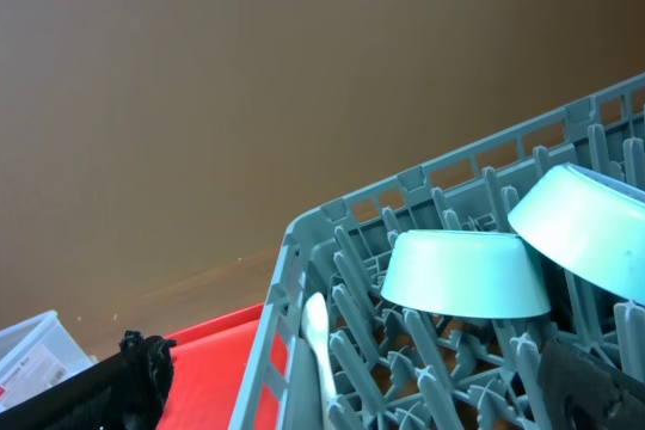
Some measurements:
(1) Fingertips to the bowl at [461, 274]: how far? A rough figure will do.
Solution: Close to 16 centimeters.
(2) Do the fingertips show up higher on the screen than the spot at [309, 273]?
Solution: No.
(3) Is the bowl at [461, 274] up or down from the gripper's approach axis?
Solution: The gripper should go down.
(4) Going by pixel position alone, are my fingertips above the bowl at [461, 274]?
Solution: No.
